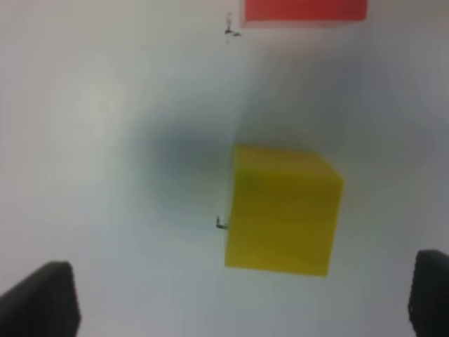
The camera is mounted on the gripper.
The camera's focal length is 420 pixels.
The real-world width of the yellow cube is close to 3.8 cm.
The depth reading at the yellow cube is 15.3 cm.
